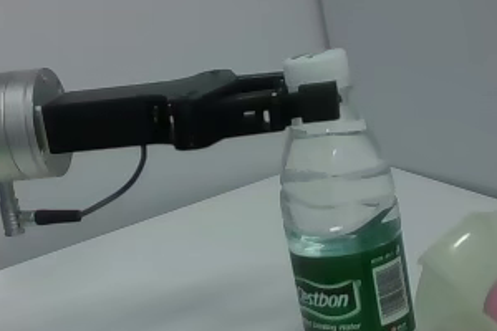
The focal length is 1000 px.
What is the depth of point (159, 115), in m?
0.492
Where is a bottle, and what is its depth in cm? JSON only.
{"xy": [338, 194], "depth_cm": 49.4}
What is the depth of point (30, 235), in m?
0.920
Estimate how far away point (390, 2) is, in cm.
82.6
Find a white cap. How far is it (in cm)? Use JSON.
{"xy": [328, 65], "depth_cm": 48.2}
